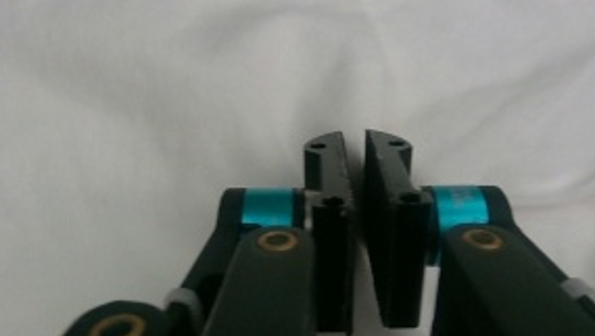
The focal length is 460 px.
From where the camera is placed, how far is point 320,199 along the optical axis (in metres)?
0.082

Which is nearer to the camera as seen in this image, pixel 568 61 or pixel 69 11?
pixel 568 61

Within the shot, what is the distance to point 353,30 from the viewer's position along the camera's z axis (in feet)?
0.474

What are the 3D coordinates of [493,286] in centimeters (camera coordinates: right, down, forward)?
(2.8, 1.7, 6.3)

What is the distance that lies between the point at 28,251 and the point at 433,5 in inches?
5.40

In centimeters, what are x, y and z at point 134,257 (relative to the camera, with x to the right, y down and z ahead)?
(-4.1, 2.3, 11.5)

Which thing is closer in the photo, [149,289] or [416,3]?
[149,289]

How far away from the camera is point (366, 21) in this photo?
146mm

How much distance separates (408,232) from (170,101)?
86 millimetres

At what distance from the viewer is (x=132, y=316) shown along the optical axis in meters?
0.061

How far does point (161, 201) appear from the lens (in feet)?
0.399

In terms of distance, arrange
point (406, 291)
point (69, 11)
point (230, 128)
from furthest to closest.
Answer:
point (69, 11)
point (230, 128)
point (406, 291)

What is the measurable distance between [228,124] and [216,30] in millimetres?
37

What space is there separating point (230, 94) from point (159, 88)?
2.2cm

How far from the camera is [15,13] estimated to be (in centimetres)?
15.5

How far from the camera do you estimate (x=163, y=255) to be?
0.115 metres

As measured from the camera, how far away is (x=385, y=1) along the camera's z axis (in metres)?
0.149

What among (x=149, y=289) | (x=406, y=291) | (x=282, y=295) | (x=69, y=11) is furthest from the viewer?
(x=69, y=11)

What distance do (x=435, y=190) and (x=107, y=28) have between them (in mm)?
119

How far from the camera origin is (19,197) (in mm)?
124

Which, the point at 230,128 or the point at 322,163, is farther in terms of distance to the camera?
the point at 230,128

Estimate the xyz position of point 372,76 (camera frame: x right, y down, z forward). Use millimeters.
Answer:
(22, -27, 135)

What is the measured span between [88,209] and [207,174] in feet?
0.106
